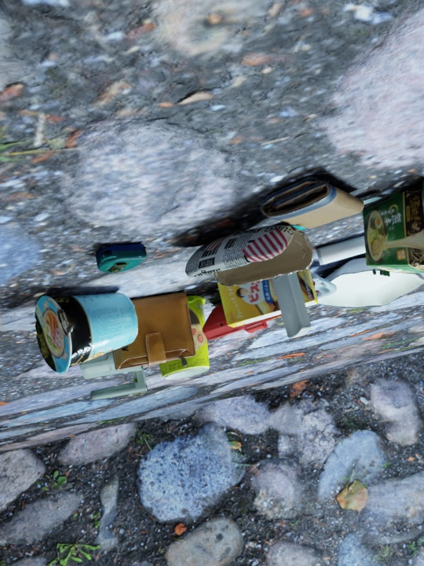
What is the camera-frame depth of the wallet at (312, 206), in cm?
86.3
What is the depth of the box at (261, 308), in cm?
119.0
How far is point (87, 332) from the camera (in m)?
0.981
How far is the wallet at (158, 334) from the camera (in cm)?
113.8
